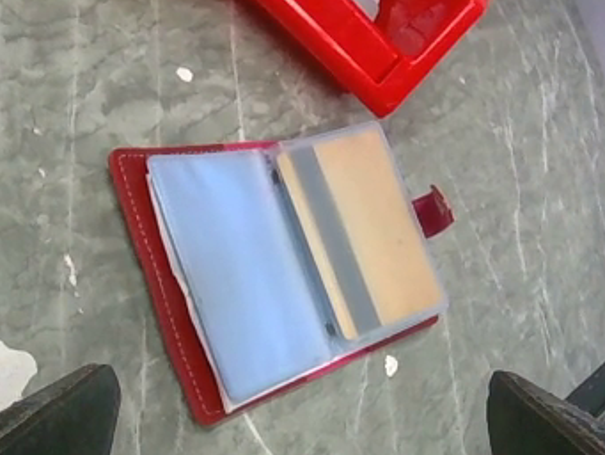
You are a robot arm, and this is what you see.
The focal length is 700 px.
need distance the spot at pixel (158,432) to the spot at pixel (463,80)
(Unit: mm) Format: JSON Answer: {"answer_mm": 320}
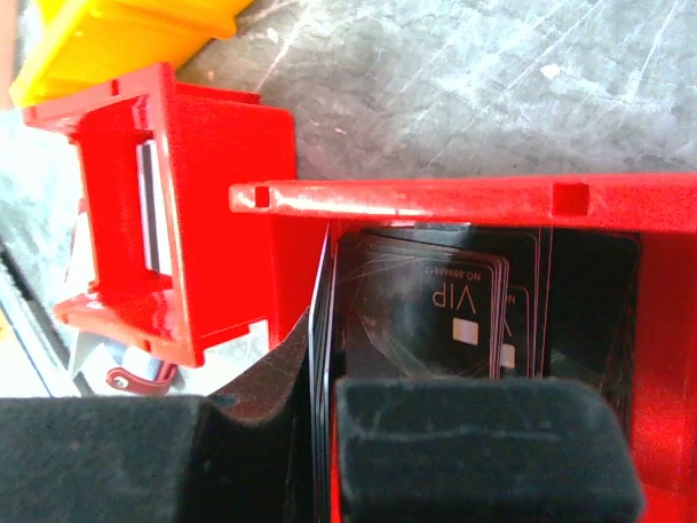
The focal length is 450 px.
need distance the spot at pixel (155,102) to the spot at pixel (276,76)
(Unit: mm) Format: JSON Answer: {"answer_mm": 82}
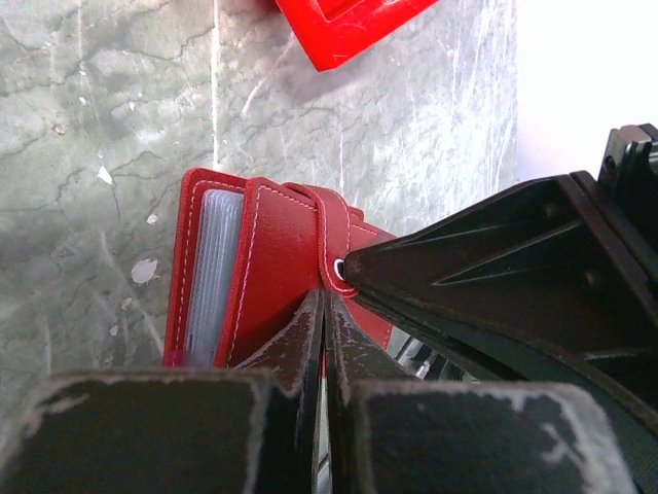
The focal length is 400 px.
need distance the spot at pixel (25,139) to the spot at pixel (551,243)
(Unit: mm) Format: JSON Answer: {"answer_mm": 140}
